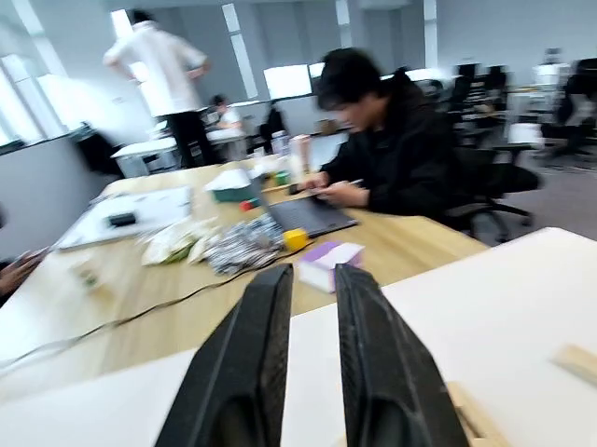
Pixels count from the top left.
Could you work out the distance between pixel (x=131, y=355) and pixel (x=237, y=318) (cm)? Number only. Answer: 56.9
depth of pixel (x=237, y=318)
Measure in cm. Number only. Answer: 6.8
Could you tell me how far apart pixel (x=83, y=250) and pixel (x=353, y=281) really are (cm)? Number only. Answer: 110.7
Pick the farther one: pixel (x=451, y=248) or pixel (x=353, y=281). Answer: pixel (x=451, y=248)
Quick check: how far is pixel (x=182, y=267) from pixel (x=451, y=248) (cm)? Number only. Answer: 69.6
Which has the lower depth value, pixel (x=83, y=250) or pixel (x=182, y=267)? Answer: pixel (x=182, y=267)
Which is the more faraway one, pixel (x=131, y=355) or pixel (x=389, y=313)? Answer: pixel (x=131, y=355)
